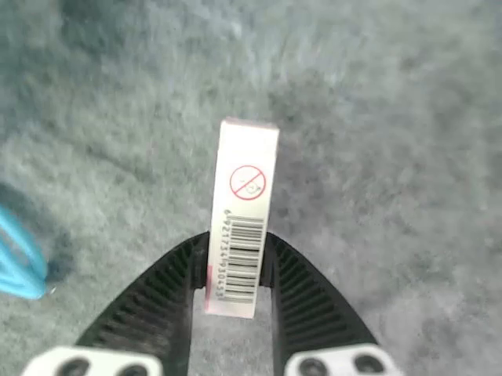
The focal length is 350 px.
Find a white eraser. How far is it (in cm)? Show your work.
Position in the image: (245, 196)
Endpoints: (212, 215), (268, 221)
Size in pixels = sqrt((268 - 212)^2 + (221 - 215)^2) = 56 px
Real size ≈ 1.8 cm
Distance = focal length * real size / size in pixels = 350 * 1.8 / 56 = 11.2 cm
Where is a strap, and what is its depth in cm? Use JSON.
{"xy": [30, 283], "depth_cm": 14.6}
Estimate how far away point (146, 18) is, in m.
0.12
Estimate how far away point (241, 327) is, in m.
0.17
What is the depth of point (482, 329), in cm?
16.4
